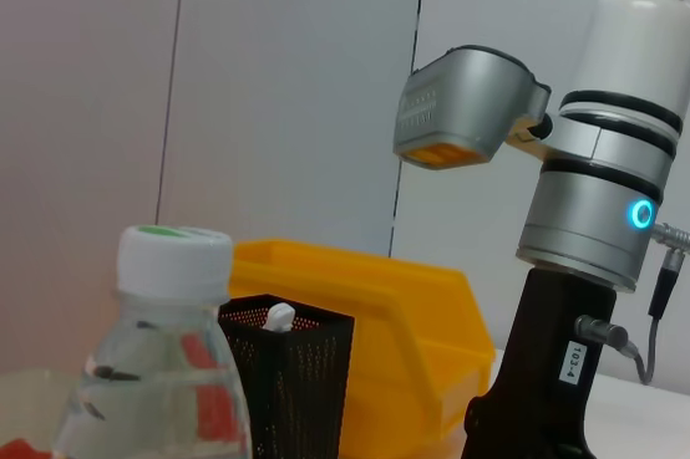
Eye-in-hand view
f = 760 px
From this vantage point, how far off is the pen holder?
about 16.1in
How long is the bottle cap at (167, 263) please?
about 1.2in
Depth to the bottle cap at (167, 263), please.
about 8.5in
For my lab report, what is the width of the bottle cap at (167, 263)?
about 0.8in
